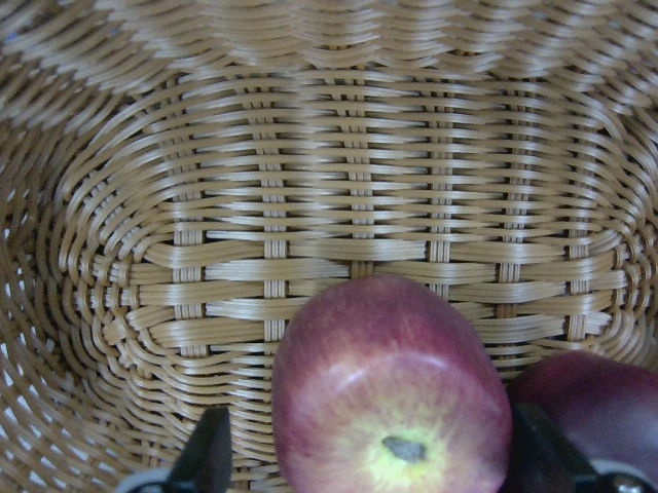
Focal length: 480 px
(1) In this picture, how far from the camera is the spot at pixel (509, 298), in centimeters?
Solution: Maybe 20.2 centimeters.
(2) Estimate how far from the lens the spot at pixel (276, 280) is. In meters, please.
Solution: I'd say 0.189 meters.
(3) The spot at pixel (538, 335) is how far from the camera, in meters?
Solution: Depth: 0.209 meters.
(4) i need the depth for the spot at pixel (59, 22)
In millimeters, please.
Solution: Looks like 126 millimeters.
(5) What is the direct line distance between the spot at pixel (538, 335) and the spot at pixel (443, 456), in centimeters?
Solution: About 9.7 centimeters, straight-line.
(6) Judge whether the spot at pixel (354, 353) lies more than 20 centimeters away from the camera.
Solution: No.
